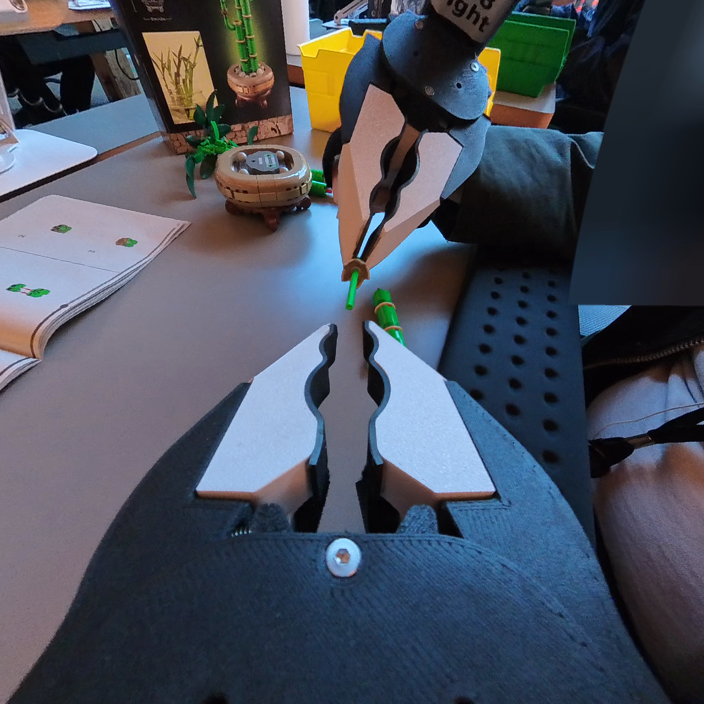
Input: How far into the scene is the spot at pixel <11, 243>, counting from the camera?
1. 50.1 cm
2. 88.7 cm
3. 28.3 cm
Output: 3.
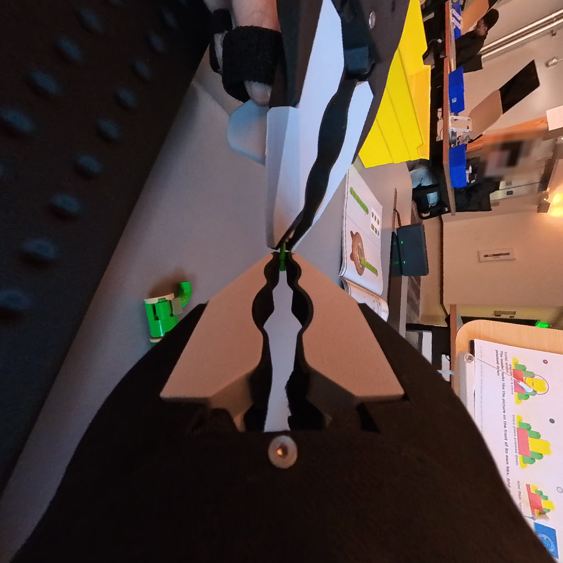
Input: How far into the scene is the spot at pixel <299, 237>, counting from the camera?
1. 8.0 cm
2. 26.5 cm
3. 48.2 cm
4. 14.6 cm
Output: 4.
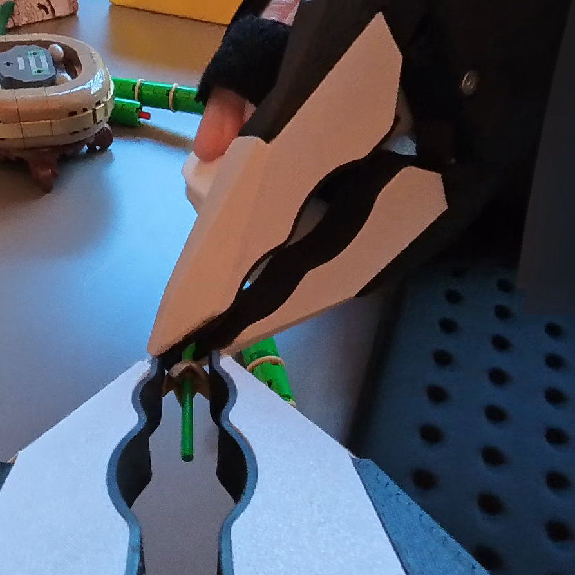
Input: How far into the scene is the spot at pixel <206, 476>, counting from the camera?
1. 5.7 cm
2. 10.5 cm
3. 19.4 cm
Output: 3.
